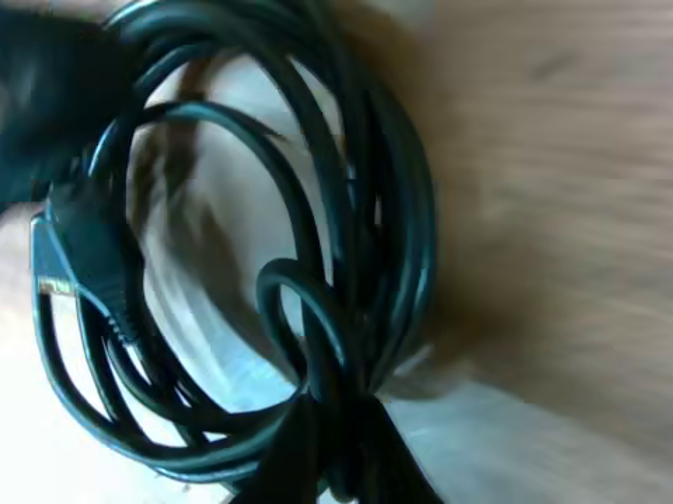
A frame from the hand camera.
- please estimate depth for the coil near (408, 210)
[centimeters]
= 9.1
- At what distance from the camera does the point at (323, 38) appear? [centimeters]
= 9.5
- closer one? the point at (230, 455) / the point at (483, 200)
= point at (483, 200)
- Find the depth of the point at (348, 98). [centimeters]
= 9.2
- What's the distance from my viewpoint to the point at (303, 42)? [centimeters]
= 9.9
